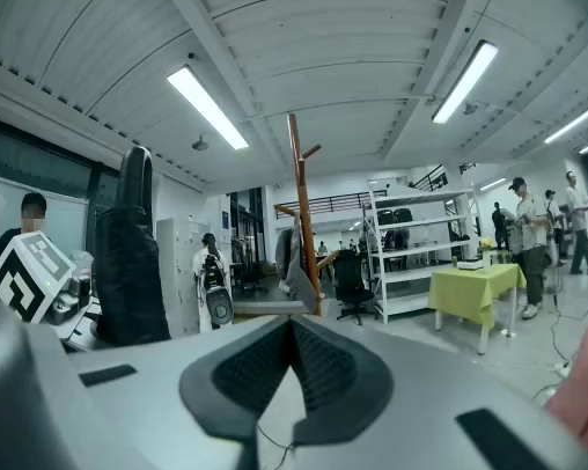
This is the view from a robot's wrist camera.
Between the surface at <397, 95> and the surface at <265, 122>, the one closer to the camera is the surface at <397, 95>.
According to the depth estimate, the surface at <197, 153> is 2.2 meters from the camera.
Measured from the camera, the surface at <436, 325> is 1.5 meters away.
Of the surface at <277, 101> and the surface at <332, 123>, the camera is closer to the surface at <277, 101>.
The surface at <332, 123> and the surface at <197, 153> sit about 2.0 meters from each other.
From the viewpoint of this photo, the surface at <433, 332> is 1.5 meters away.
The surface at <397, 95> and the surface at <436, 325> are 2.5 meters apart.
